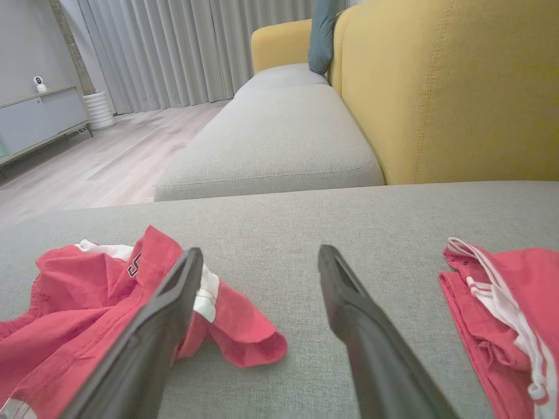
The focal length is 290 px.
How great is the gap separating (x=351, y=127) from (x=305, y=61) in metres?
2.06

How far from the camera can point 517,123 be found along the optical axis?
1.660 ft

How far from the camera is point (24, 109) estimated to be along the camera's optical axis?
2101mm

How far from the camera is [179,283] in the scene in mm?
84

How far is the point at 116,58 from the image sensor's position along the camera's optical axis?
11.599ft

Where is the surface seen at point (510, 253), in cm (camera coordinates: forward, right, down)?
(27.3, 21.3, 4.1)

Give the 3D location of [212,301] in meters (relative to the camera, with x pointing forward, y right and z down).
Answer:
(0.193, -0.047, 0.064)

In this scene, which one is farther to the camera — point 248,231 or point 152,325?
point 248,231

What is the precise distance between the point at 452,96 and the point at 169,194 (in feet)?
1.95

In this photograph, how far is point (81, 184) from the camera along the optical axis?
171.0 cm

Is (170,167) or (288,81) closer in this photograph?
(170,167)

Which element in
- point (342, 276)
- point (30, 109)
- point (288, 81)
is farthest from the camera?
point (30, 109)

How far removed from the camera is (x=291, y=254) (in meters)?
0.32

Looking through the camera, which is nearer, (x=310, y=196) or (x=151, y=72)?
(x=310, y=196)

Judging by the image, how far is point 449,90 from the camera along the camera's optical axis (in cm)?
49.7

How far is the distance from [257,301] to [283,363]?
0.220 feet

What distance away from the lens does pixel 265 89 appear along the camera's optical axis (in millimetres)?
1563

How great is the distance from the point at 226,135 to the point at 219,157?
0.515 feet

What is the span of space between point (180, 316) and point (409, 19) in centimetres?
65.9

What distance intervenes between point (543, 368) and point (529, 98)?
18.97 inches

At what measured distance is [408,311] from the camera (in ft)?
0.81

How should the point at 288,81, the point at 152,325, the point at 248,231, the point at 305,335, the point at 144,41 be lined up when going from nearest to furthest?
the point at 152,325, the point at 305,335, the point at 248,231, the point at 288,81, the point at 144,41

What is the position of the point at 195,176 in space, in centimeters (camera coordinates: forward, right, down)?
(68.1, -20.1, -8.0)
